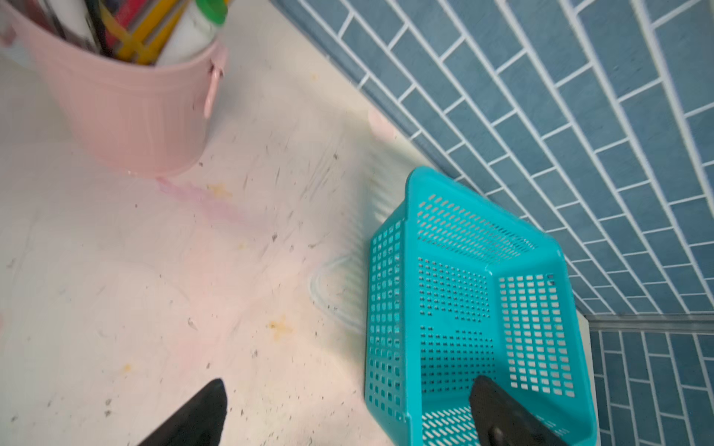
Input: Is the teal basket at (472,312) positioned left of the gripper?
Output: no
Input: With a forward move of 12 cm, do the fingertips end up short of where they'd be level with the teal basket at (472,312)?
Output: yes
Input: Horizontal direction for moving the container at (137,112) to the teal basket at (472,312)? (left/right)
Output: right
Input: In the wrist camera image, does the teal basket at (472,312) need to be moved right or left to be at the lid?
Output: left
Input: For the container at (137,112) to reach the lid, which vertical direction in the image does it need to move?
Output: up
